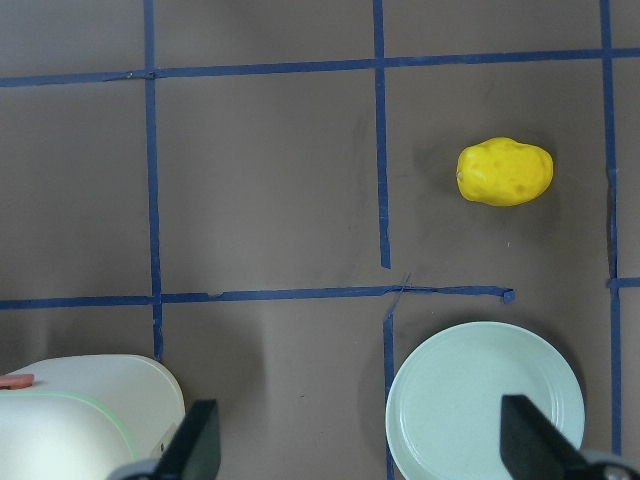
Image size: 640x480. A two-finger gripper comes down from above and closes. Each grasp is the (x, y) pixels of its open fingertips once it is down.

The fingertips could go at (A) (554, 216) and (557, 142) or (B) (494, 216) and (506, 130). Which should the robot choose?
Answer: B

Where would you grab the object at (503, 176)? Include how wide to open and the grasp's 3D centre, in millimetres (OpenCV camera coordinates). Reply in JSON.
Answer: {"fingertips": [[491, 215], [509, 131]], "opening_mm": 86, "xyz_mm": [173, -63, 458]}

